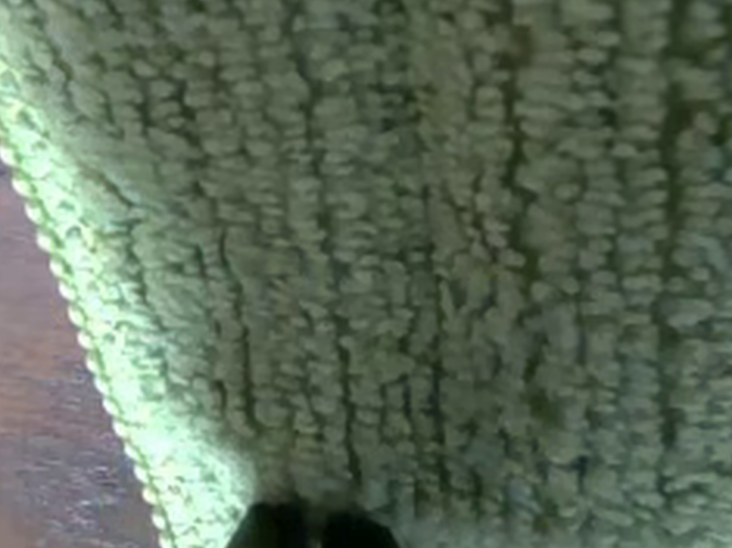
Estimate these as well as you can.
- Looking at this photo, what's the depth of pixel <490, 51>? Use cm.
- Depth: 6.0 centimeters.
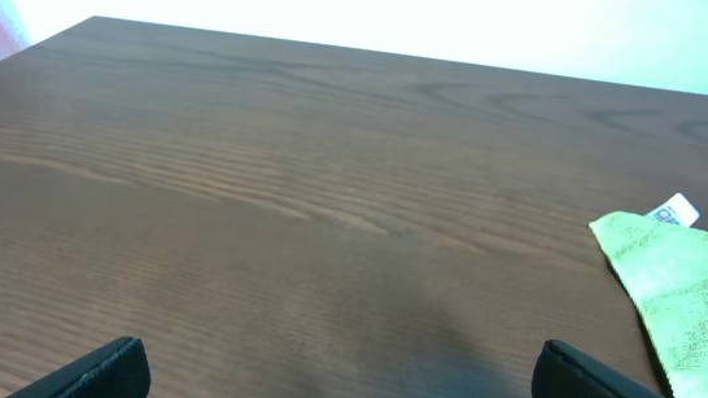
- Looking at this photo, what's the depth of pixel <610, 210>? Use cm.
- Depth: 36.6 centimeters.
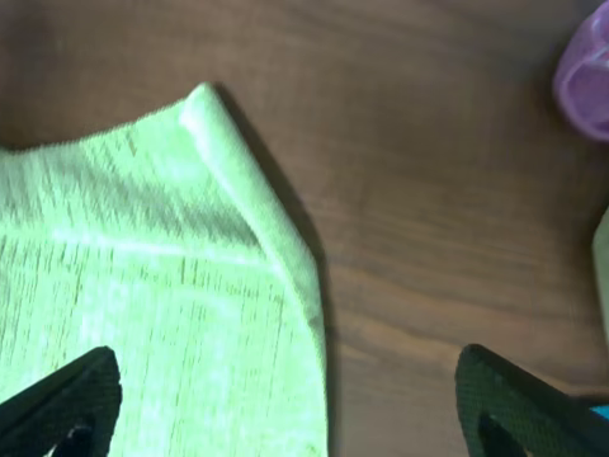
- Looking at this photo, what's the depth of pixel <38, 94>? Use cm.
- Depth: 24.8 centimeters.
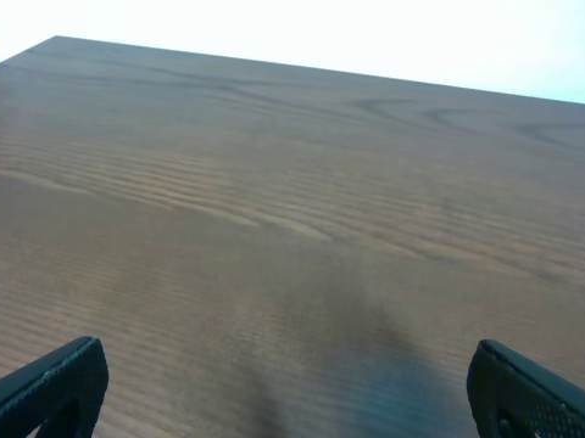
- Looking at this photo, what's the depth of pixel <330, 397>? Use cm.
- Depth: 23.2 centimeters.
